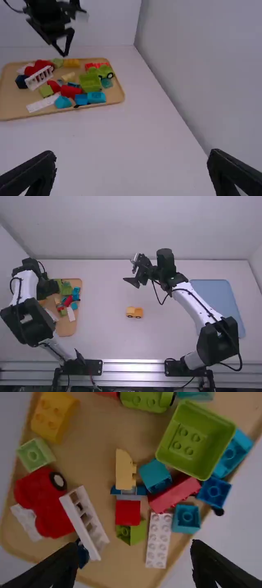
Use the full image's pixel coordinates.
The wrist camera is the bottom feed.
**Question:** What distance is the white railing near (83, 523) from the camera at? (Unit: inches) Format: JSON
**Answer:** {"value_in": 8.3}

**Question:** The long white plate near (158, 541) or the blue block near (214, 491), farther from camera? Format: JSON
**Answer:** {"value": "long white plate"}

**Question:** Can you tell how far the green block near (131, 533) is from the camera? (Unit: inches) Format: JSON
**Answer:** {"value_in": 8.6}

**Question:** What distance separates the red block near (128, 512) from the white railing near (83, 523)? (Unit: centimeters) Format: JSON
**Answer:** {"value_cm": 6.0}

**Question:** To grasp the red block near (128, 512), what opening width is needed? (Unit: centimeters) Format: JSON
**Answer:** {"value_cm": 3.3}

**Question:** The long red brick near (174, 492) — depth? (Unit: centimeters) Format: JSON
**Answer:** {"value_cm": 19.6}

